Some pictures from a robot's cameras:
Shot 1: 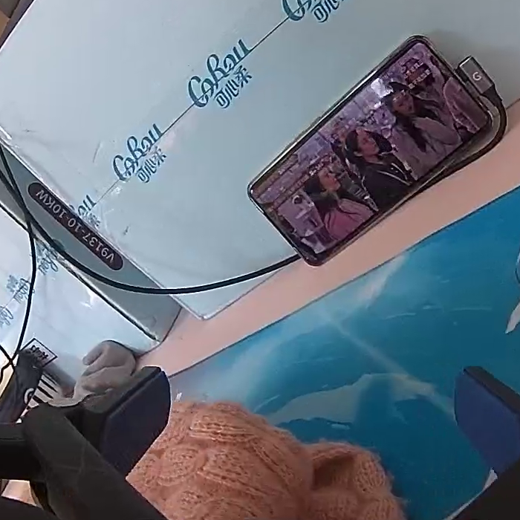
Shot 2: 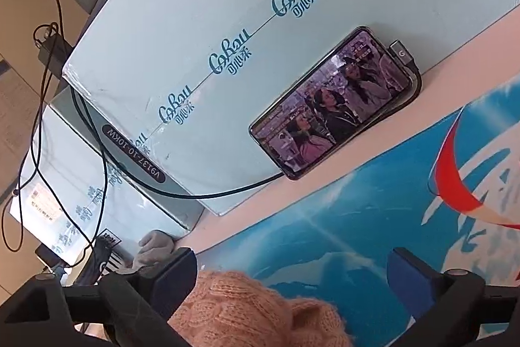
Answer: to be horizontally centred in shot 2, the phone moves left.
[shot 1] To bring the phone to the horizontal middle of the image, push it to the left.
